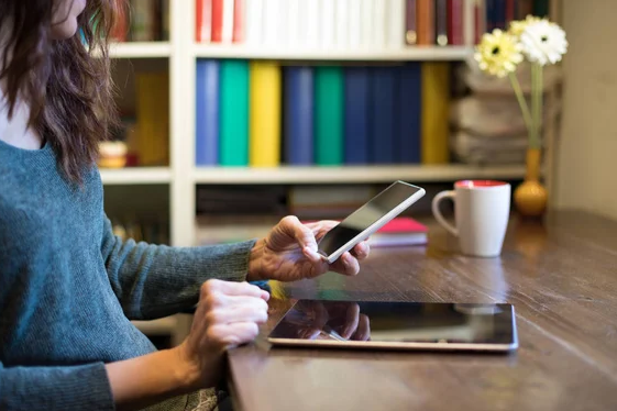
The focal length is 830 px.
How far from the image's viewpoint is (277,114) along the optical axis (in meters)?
2.09

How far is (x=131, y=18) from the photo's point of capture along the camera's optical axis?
2.06 m

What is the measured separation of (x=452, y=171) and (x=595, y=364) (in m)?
1.34

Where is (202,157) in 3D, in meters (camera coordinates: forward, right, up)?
(2.07, -0.26, 0.12)

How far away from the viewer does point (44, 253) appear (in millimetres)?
860

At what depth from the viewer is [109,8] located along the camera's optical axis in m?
1.15

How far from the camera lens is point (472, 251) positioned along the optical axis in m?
1.35

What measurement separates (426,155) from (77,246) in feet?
4.41

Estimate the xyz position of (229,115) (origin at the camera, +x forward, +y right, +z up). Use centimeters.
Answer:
(206, -20, 22)

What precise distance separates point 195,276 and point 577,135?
1253mm

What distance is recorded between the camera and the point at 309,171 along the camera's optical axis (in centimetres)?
204

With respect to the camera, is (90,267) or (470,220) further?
(470,220)

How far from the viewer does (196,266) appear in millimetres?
1149

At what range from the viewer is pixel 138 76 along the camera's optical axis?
7.25 ft

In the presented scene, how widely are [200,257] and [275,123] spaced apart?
3.20 ft

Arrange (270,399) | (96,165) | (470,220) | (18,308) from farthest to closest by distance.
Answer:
(470,220)
(96,165)
(18,308)
(270,399)

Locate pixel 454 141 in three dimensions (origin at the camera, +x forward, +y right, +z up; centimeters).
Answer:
(212, 37, 16)

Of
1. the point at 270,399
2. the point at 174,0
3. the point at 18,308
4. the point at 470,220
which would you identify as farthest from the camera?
the point at 174,0

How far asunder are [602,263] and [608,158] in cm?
72

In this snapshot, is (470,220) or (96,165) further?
(470,220)

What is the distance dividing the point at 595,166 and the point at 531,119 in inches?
7.7

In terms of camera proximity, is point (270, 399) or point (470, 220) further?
point (470, 220)

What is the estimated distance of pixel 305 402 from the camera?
2.15 ft
